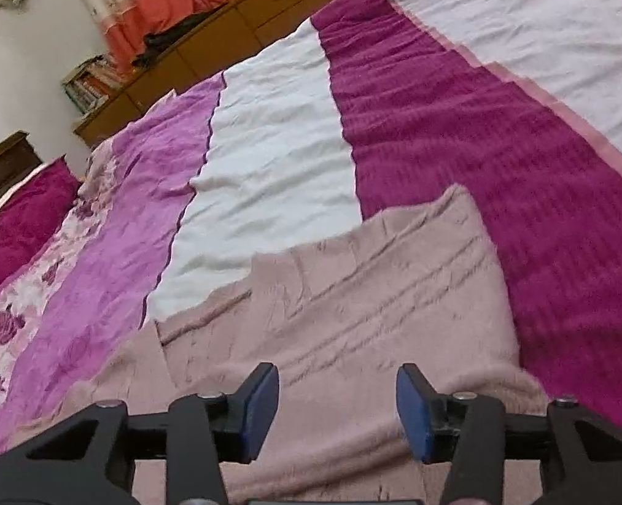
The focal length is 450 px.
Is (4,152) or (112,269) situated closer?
(112,269)

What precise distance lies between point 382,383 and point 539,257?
0.372 feet

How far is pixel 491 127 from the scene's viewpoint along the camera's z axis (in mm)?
355

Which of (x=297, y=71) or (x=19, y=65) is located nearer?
(x=297, y=71)

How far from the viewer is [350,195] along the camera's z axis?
0.427 metres

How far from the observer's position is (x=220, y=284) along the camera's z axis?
45.3cm

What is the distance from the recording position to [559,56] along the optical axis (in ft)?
1.207

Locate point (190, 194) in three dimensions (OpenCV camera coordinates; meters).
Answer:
(-0.211, -0.103, 0.786)

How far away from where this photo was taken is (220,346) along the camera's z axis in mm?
369

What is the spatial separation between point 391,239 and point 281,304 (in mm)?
100

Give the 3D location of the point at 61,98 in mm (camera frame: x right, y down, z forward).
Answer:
(-1590, -978, 2488)

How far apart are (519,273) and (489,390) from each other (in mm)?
88

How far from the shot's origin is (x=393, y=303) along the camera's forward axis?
0.885 feet

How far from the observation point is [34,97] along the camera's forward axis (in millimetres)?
2249

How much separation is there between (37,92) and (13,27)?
1.914ft

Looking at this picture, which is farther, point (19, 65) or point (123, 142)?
point (19, 65)

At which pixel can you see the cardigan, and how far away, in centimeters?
[368,312], 27.7 centimeters

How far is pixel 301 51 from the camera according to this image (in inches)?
38.72
